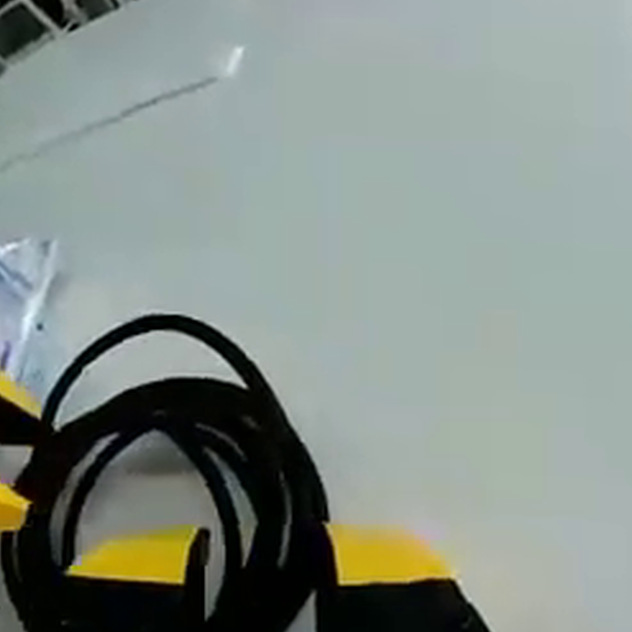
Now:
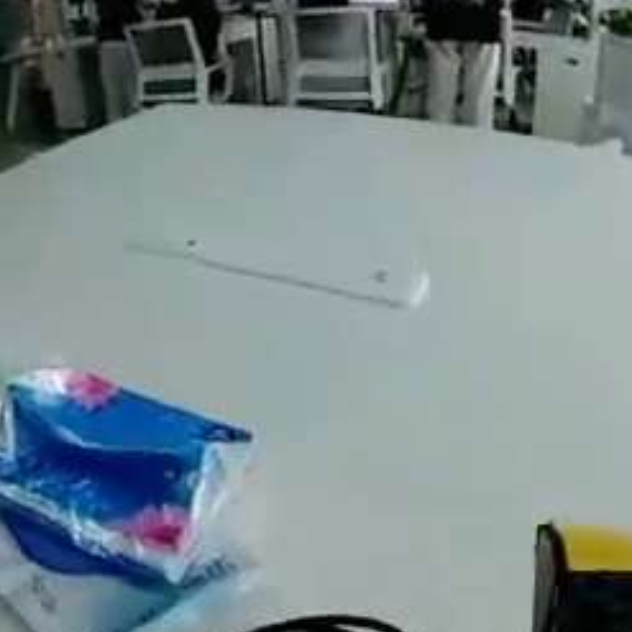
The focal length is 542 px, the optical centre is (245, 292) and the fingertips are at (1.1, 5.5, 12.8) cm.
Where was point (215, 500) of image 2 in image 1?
[24, 306]
